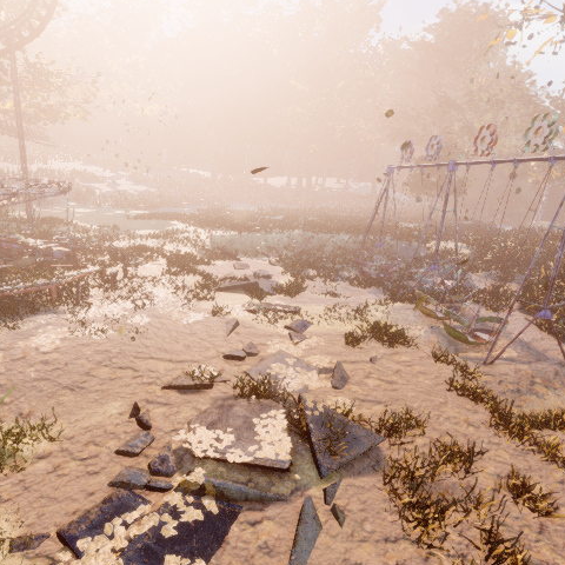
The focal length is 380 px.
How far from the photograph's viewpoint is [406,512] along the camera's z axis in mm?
6127

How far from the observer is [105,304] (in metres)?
13.2

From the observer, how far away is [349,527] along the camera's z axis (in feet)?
18.8

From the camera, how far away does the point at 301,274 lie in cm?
2120

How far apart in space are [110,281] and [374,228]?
25806mm

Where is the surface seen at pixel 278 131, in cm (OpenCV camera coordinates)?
(-88, -2508, 6280)

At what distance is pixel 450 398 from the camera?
31.7 feet

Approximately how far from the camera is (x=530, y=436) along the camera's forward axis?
8.44 metres

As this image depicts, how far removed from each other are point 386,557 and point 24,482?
18.9 feet

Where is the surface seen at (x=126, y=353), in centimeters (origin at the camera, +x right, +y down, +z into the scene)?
(-425, 193, 995)

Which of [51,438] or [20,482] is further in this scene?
[51,438]

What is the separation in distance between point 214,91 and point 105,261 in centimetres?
5830

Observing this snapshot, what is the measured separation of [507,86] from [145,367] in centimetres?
6013

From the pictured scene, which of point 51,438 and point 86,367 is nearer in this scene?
point 51,438

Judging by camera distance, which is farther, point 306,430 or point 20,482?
point 306,430

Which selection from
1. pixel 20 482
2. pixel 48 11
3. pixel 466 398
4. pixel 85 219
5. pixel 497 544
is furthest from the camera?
pixel 85 219

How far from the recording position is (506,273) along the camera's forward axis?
2366 cm

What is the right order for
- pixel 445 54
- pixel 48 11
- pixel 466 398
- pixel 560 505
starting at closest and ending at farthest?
pixel 560 505
pixel 466 398
pixel 48 11
pixel 445 54

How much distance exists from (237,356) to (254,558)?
5855mm

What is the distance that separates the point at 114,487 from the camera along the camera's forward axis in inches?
236

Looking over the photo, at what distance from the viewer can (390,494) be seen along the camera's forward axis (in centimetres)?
644

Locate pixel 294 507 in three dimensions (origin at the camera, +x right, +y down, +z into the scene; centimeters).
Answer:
(18, 359, 599)

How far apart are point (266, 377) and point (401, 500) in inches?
161
